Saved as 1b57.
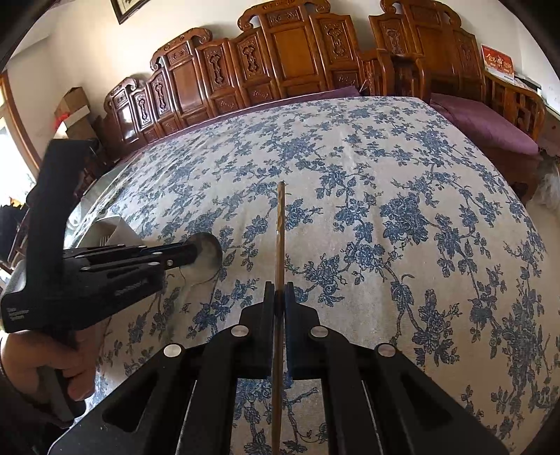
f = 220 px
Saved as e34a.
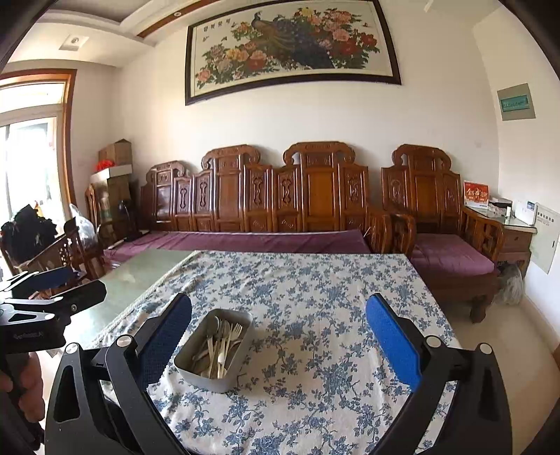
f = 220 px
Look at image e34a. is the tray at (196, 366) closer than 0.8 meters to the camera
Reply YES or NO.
YES
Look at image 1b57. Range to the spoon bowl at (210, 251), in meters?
0.199 meters
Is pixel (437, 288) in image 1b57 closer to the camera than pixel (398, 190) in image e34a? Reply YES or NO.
YES
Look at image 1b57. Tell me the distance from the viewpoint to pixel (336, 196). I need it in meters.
0.226 meters
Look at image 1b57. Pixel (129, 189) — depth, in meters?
0.452 meters
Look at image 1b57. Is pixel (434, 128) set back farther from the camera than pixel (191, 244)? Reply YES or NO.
YES
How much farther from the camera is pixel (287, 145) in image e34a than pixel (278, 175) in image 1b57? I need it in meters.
1.241 meters
